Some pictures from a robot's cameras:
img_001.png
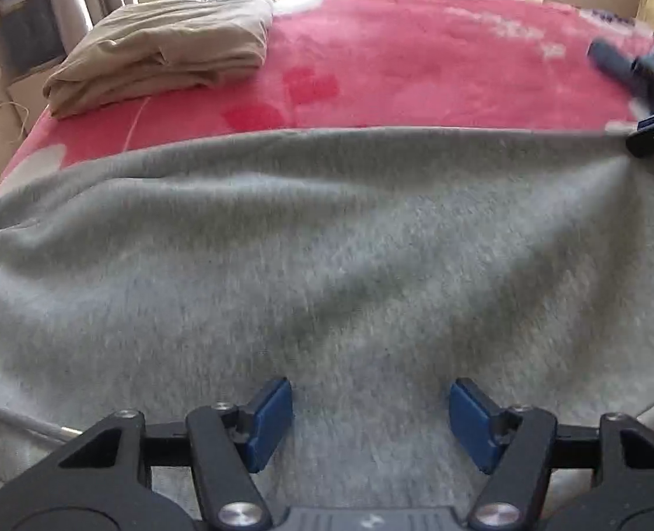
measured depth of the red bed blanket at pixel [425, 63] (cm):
38
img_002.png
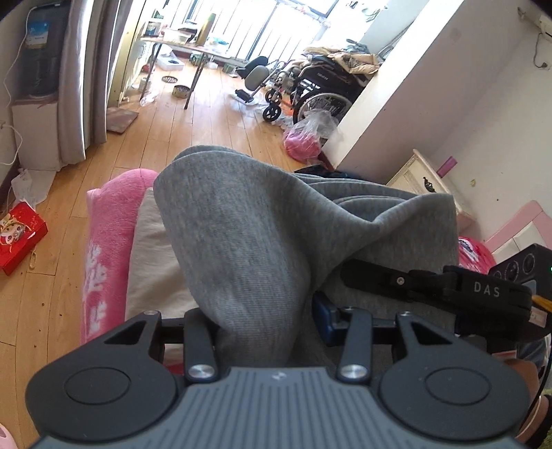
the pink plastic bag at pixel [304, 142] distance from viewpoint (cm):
166
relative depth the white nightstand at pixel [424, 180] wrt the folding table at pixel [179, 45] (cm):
42
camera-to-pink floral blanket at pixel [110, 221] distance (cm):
32
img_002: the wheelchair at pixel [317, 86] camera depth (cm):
168
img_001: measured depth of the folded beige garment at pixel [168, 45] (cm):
33
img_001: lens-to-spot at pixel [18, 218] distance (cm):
23
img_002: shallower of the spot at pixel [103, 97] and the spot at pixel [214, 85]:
spot at pixel [103, 97]
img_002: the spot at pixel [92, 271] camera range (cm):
28
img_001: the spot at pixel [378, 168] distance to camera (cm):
23
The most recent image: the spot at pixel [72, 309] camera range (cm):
58
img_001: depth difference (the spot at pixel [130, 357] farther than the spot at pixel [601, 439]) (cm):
9
